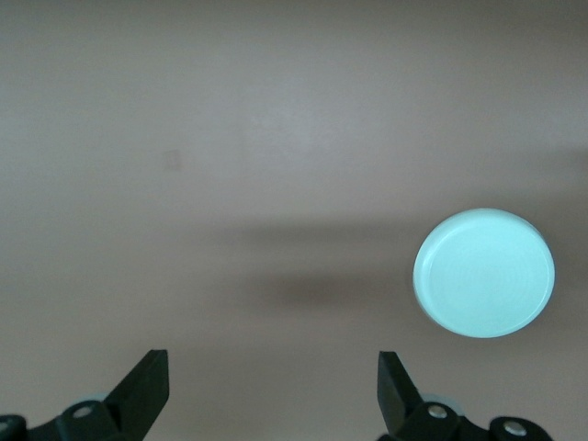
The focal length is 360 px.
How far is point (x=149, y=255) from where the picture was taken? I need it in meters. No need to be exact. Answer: 0.49
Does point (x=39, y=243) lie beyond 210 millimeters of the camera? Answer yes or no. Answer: Yes.
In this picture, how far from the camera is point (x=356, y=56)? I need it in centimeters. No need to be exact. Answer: 44
